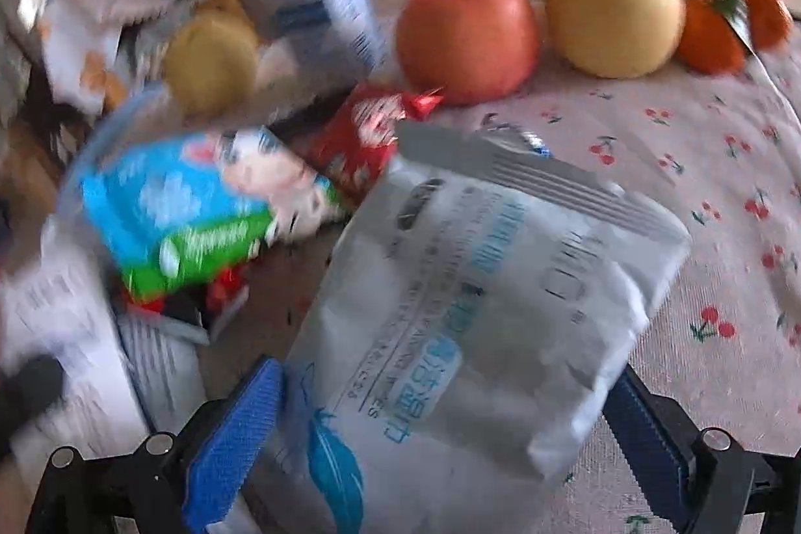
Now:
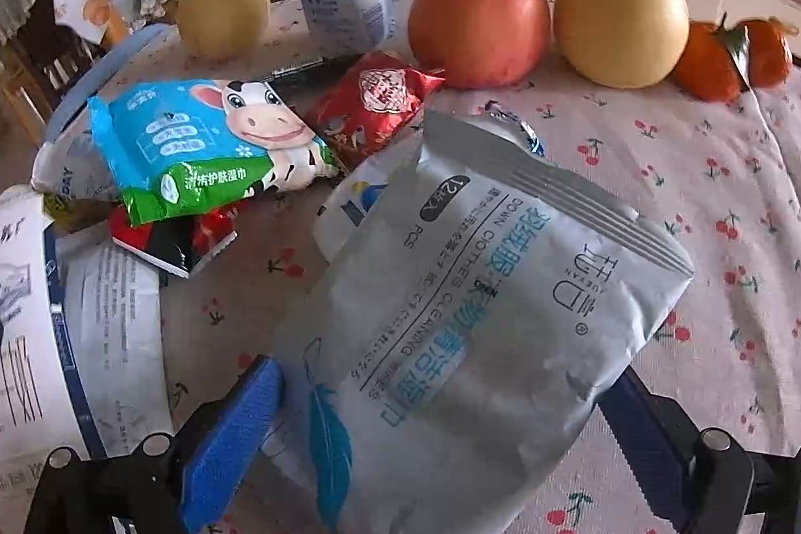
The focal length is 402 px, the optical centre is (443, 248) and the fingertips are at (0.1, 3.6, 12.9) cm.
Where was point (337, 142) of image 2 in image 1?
[341, 182]
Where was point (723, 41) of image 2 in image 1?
[719, 10]
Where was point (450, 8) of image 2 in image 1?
[433, 23]
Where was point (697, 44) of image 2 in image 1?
[694, 18]
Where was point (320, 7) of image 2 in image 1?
[305, 44]
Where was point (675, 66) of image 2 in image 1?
[677, 45]
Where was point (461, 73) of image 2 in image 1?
[457, 89]
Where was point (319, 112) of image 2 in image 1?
[317, 153]
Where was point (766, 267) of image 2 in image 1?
out of view
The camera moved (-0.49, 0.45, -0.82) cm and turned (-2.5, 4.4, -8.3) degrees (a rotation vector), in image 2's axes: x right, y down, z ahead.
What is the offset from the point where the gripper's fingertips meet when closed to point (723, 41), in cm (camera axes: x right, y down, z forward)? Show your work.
Match in image 1: (719, 10)
Lens distortion: too large to triangulate
Estimated depth: about 17.1 cm
Right of the camera: about 16.6 cm
Down from the camera: about -12.3 cm
Offset = (right, down, depth) - fingertips = (16.6, -12.3, 17.1) - (0.1, 3.6, 12.9) = (16.5, -15.9, 4.2) cm
If I closed now, would that point be between the fingertips? no
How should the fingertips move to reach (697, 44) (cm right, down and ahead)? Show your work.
Match in image 1: (694, 18)
Lens distortion: too large to triangulate
Estimated depth: about 17.8 cm
Right of the camera: about 14.9 cm
Down from the camera: about -12.0 cm
Offset = (right, down, depth) - fingertips = (14.9, -12.0, 17.8) - (0.1, 3.6, 12.9) = (14.8, -15.6, 4.9) cm
If I closed now, would that point be between the fingertips? no
